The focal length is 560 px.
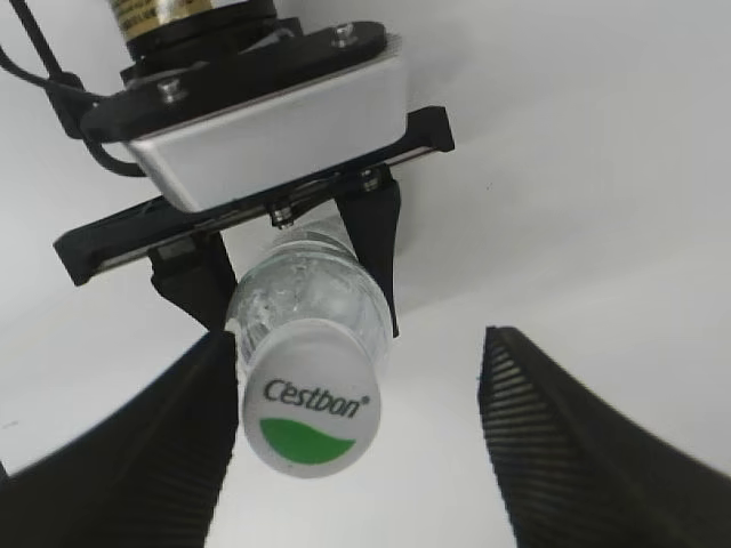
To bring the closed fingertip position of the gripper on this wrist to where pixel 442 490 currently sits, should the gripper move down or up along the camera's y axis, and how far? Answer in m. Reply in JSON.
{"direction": "down", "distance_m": 0.110}

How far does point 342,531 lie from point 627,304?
205 millimetres

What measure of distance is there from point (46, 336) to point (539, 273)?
0.269 meters

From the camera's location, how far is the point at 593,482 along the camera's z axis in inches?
2.73

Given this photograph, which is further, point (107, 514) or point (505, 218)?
point (505, 218)

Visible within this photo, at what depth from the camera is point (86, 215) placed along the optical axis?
0.296 meters

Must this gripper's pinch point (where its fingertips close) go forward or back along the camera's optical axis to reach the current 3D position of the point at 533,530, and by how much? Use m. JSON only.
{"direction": "back", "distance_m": 0.029}

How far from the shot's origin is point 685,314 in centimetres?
31.2

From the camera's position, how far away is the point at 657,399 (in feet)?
1.041

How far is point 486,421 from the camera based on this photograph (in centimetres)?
11.7

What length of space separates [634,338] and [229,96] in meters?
0.266

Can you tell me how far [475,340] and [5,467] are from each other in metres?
0.270

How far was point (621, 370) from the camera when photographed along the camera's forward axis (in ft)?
1.033

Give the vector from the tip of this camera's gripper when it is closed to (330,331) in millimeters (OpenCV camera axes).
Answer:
(-8, -6, 15)

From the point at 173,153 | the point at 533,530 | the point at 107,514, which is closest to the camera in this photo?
the point at 107,514

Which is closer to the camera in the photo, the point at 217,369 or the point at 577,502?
the point at 577,502

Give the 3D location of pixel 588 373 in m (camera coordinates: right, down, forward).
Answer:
(0.123, 0.068, 0.315)

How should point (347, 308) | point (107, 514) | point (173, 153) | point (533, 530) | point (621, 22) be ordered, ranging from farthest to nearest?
1. point (621, 22)
2. point (347, 308)
3. point (173, 153)
4. point (533, 530)
5. point (107, 514)

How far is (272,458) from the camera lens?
0.418ft

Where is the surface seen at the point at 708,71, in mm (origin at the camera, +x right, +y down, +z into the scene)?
(177, -94, 294)

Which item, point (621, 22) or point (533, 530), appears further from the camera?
point (621, 22)

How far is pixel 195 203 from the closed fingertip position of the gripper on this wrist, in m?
0.063

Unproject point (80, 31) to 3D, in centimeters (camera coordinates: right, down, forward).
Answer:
(-14.3, -11.0, 28.1)

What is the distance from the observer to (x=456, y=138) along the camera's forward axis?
0.296 m

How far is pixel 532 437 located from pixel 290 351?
0.187 ft

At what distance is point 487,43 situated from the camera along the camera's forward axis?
0.951 ft

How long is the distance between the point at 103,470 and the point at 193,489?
2.4 cm
